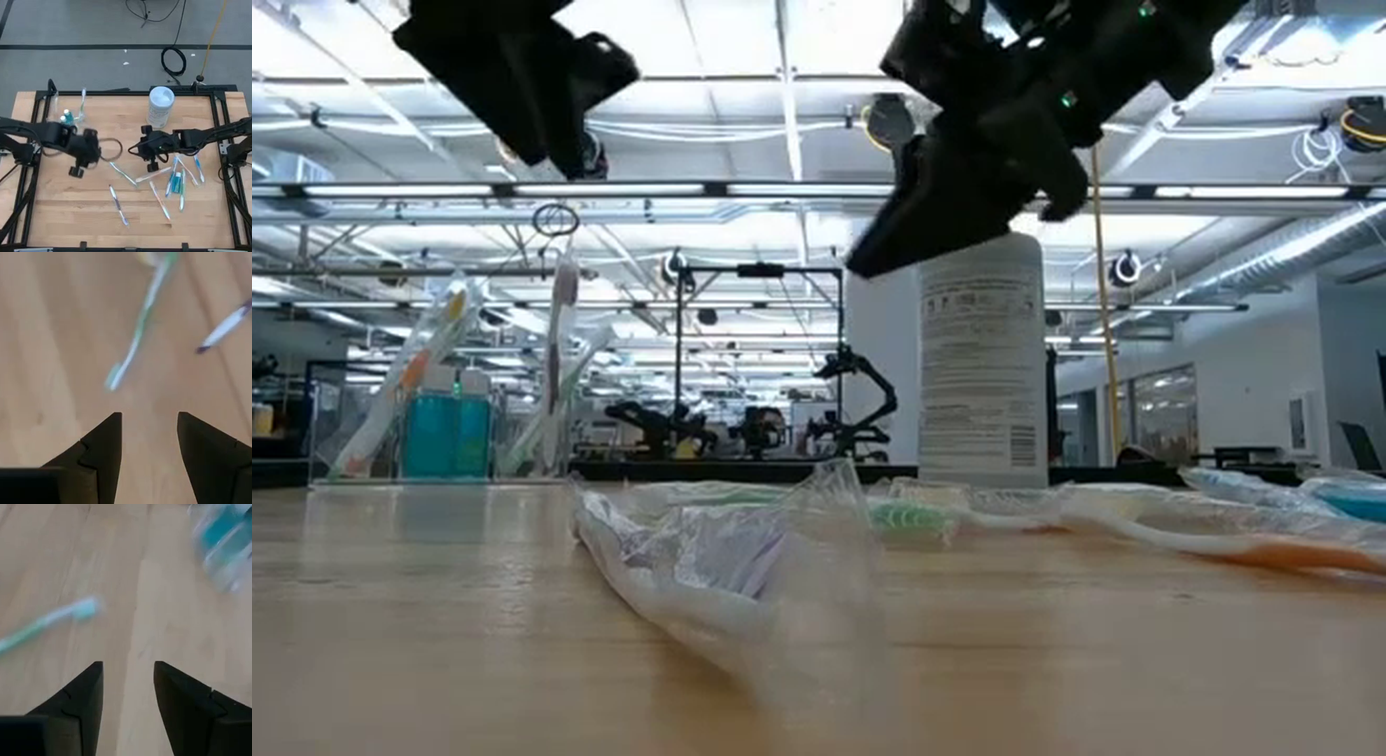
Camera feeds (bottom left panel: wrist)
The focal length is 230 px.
Query: The gripper tips — how far from the cup @ (245, 532) (inches)?
Result: The cup @ (245, 532) lies roughly 13.7 in from the fingertips.
Query: Relative to the gripper, how far over to the left or right is the green toothbrush @ (7, 644) (inches)?
Result: The off-center distance of the green toothbrush @ (7, 644) from the gripper centerline is 4.2 in left.
Query: How far should the end effector advance along its axis to be level with the green toothbrush @ (7, 644) (inches)?
Result: The along-axis distance from the fingertips to the green toothbrush @ (7, 644) works out to 4.1 in.
